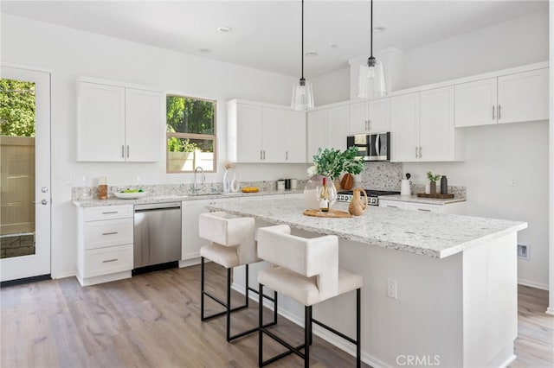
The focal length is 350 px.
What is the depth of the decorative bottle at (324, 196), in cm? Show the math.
Opposite edges: (324, 177), (324, 212)
Real size ~ 28.0 cm
Size in pixels = 212 - 177 = 35 px
Depth = focal length * real size / size in pixels = 350 * 28.0 / 35 = 280.0 cm
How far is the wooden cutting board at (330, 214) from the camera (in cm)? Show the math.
Opposite edges: (303, 213), (351, 214)
Real size ~ 37.0 cm
Size in pixels = sqrt((351 - 303)**2 + (214 - 213)**2) = 48 px
Depth = focal length * real size / size in pixels = 350 * 37.0 / 48 = 269.8 cm
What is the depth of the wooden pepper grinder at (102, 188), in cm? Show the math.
Opposite edges: (102, 176), (102, 199)
Real size ~ 27.9 cm
Size in pixels = 199 - 176 = 23 px
Depth = focal length * real size / size in pixels = 350 * 27.9 / 23 = 424.6 cm
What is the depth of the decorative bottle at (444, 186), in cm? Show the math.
Opposite edges: (444, 175), (444, 194)
Real size ~ 24.9 cm
Size in pixels = 194 - 175 = 19 px
Depth = focal length * real size / size in pixels = 350 * 24.9 / 19 = 458.7 cm
